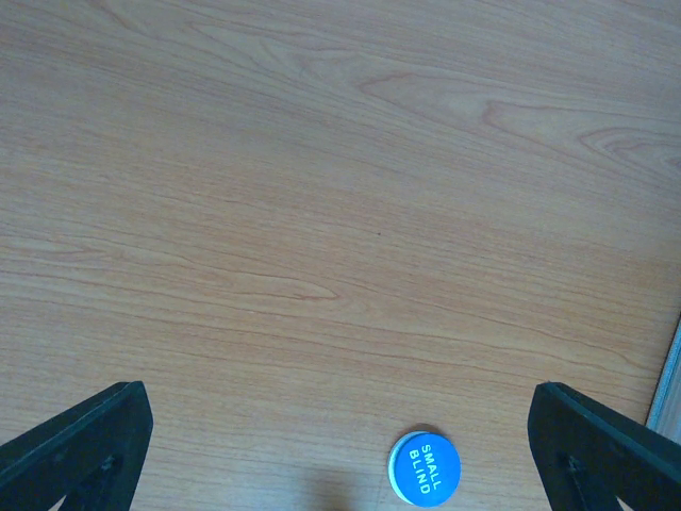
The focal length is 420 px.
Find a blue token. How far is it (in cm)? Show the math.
Pixel: (424, 462)
Opposite edges: (388, 469), (460, 469)
Span in pixels = 460 − 388 = 72 px
True span ≈ 5.0 cm
Depth = focal length × true span / span in pixels = 420 × 5.0 / 72 = 29.2 cm
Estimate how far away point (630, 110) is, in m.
0.374
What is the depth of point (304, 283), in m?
0.292
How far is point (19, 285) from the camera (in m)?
0.257
